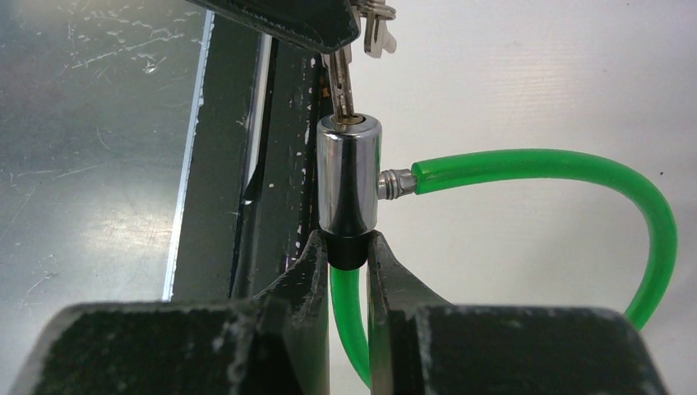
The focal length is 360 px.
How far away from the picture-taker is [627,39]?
29.5cm

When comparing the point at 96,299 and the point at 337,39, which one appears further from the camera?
the point at 96,299

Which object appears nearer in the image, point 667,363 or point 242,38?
point 667,363

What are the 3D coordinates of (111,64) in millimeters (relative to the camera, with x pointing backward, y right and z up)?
(-396, -272, 151)

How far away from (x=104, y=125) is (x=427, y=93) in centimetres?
34.2

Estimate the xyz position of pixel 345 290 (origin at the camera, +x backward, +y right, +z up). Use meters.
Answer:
(-0.135, -0.002, -0.035)

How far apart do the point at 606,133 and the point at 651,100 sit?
0.044 metres

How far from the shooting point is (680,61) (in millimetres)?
283

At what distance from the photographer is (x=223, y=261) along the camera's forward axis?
12.50 inches

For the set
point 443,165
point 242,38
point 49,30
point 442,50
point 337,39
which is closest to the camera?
point 337,39

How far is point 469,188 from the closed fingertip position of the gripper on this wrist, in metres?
0.178

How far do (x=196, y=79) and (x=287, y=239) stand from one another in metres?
0.199

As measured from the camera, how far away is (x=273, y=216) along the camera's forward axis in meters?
0.321

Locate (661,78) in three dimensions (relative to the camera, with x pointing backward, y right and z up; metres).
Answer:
(-0.283, 0.250, 0.096)

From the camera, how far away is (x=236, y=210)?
1.069 feet

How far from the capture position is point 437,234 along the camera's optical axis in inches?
11.51

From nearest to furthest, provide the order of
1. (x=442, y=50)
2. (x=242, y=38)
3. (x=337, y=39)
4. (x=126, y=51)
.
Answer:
(x=337, y=39) < (x=442, y=50) < (x=242, y=38) < (x=126, y=51)

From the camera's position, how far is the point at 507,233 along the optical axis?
28.2cm

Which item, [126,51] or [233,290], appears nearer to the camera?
[233,290]

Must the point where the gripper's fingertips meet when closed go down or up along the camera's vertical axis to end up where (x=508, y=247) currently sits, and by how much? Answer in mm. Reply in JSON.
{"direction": "down", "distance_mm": 21}

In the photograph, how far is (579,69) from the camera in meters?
0.297

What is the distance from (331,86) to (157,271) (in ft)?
0.984

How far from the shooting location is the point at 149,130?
36.6 cm

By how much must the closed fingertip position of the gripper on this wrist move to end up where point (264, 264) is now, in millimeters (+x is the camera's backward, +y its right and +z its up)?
(-163, -76, -41)

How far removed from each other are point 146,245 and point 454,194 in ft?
0.955

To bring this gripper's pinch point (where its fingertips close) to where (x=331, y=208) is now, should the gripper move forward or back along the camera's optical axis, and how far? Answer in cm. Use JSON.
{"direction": "back", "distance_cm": 2.9}

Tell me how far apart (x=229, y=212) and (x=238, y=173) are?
0.125ft
